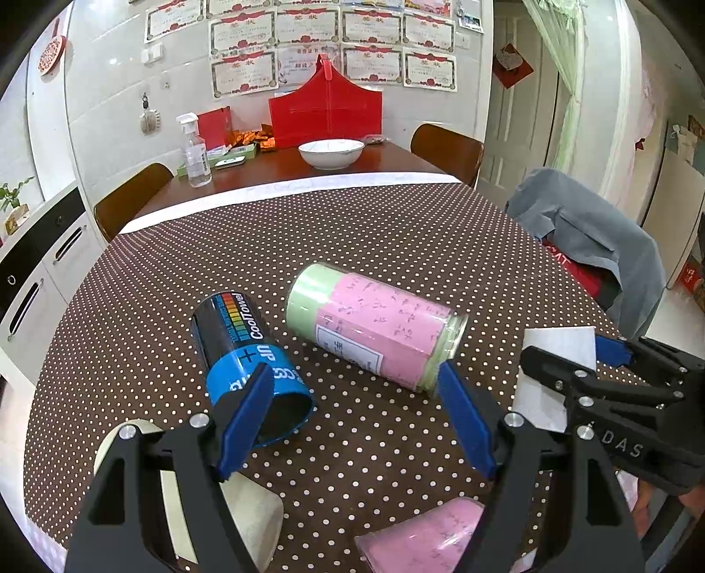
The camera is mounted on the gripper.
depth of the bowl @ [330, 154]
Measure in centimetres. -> 58.0
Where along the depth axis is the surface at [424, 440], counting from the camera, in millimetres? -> 178
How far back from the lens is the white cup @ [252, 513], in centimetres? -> 9.4
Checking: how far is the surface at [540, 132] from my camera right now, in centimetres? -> 140.9
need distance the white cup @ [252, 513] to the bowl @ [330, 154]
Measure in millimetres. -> 655
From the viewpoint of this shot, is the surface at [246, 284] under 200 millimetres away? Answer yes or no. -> no
